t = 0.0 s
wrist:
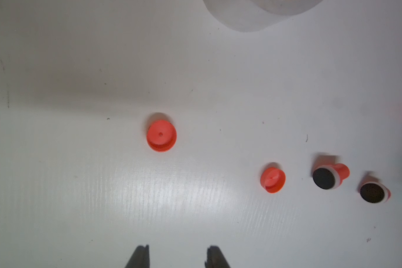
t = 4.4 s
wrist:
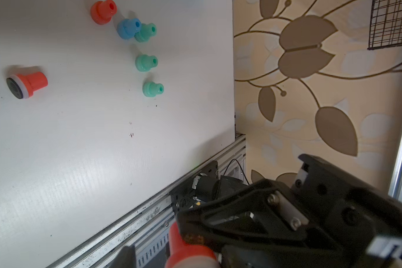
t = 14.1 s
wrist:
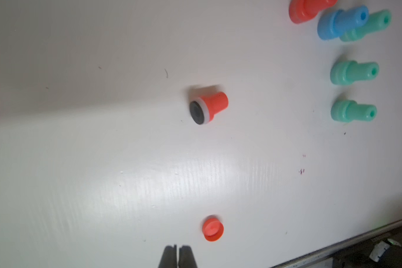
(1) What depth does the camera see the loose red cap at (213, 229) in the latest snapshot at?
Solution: 24.5 cm.
